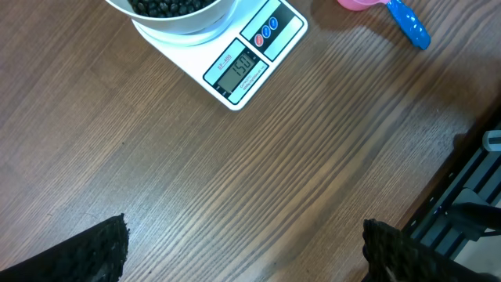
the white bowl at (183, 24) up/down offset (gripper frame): Up 66 millimetres.
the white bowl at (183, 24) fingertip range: 228 millimetres.
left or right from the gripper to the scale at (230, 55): Left.
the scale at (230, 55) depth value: 316 millimetres.
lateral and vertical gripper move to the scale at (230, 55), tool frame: Left 26 millimetres / up 30 millimetres.
